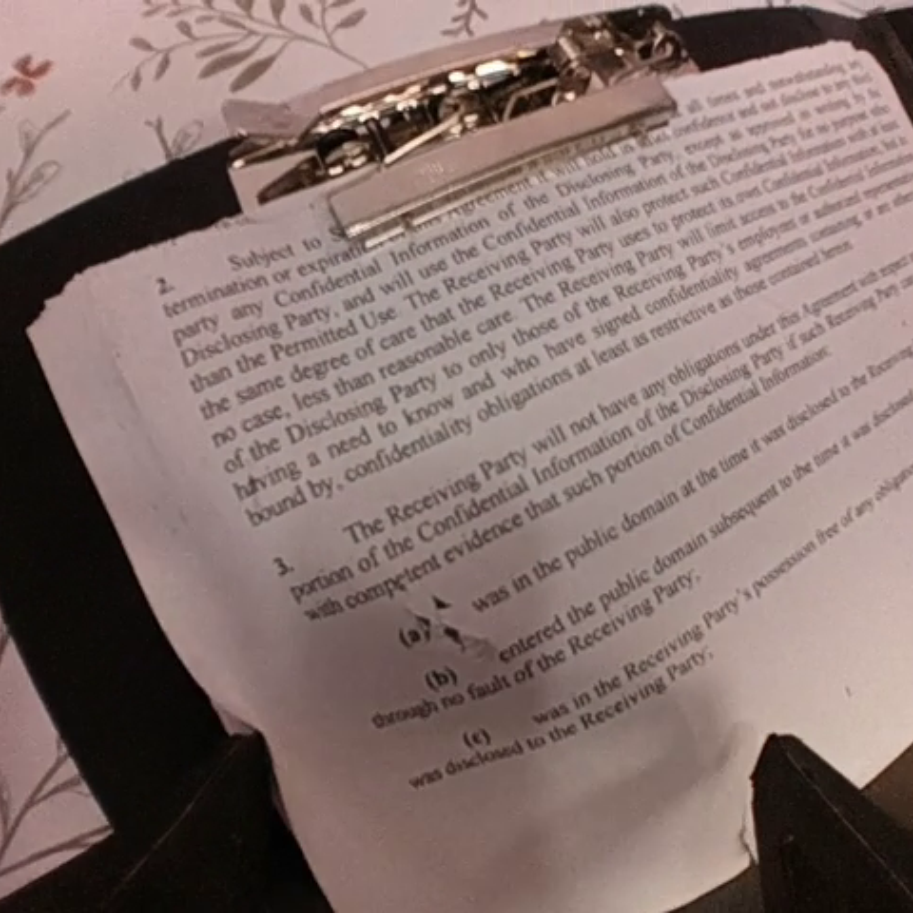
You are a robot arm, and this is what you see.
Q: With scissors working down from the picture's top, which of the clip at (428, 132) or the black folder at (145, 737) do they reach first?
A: the clip
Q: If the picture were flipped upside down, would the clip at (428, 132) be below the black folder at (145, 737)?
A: yes
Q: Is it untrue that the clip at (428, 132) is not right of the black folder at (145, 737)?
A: yes
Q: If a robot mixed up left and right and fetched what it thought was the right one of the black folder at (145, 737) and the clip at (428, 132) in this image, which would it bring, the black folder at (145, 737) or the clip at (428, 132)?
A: the black folder
